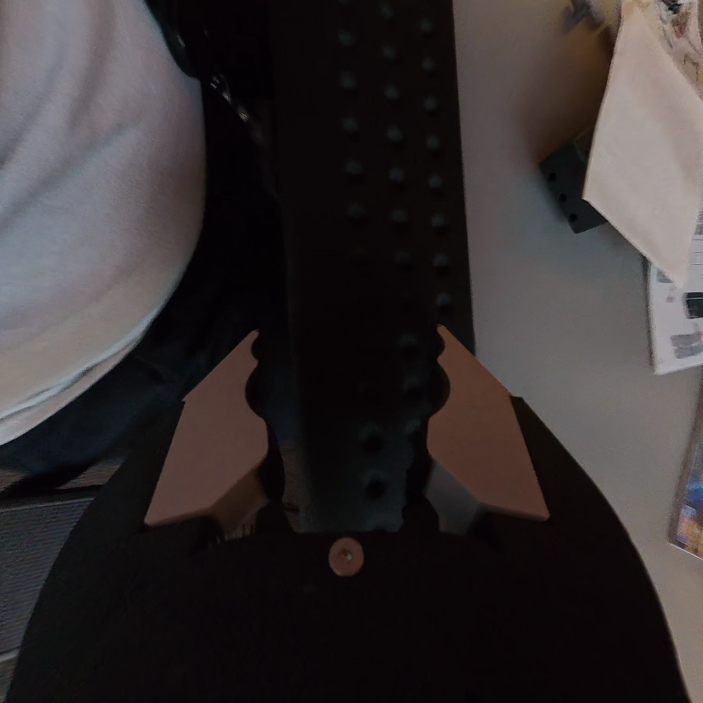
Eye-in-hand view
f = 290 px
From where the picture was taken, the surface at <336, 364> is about 14 cm away.
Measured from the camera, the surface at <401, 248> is 15 cm away.
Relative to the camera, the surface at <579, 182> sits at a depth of 20 cm.
